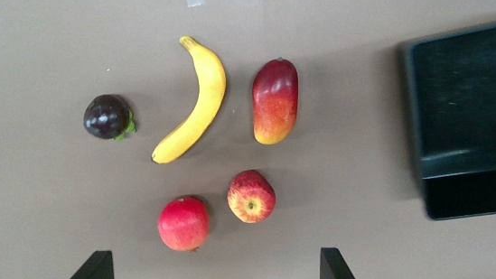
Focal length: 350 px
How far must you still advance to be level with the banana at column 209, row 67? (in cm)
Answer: 32.1 centimetres
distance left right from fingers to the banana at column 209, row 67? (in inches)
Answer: left by 1.3 inches
